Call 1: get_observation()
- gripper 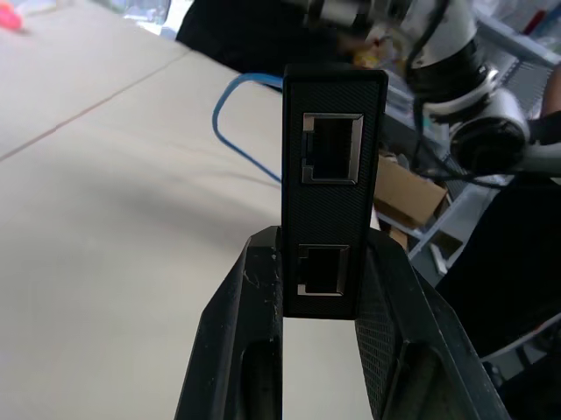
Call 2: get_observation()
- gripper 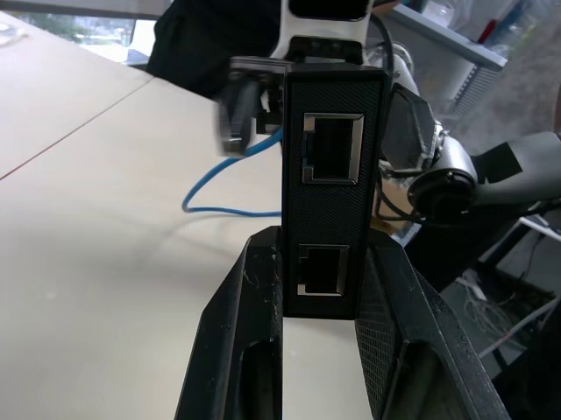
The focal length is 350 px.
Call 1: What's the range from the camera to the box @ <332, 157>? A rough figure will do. about 8 cm
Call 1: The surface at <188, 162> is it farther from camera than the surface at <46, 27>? nope
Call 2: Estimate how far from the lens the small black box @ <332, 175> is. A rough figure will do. about 8 cm
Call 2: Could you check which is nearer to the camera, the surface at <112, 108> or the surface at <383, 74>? the surface at <383, 74>
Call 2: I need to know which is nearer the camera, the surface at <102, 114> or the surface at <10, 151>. the surface at <10, 151>
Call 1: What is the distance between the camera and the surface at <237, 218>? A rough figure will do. about 33 cm
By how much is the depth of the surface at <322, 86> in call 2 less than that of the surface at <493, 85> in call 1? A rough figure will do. 22 cm
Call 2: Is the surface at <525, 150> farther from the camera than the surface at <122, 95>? nope
